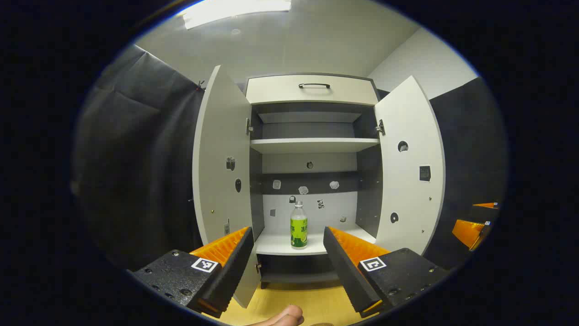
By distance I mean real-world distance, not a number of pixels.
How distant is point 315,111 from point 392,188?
0.440 meters

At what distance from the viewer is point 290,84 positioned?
471 mm

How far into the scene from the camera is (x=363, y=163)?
62.2cm

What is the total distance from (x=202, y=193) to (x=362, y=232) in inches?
25.98

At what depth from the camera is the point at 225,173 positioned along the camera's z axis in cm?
29.1

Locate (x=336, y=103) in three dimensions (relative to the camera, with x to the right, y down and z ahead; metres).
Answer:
(0.170, -0.247, 0.473)

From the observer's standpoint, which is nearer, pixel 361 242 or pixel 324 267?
pixel 361 242

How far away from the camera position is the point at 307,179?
699 mm

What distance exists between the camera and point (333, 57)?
1.453 meters

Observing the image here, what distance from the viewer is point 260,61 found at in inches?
60.11

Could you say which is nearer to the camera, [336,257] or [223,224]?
[336,257]

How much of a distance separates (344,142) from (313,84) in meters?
0.265

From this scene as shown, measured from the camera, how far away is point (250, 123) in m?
0.468

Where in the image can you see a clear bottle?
(299, 225)

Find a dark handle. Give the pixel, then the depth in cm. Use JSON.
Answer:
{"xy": [314, 85], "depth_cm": 46.6}

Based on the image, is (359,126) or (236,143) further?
(359,126)

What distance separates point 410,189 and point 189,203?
3.192 ft

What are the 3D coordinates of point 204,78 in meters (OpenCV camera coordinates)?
(-1.337, -1.518, 1.642)

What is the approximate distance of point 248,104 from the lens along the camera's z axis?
0.441 metres
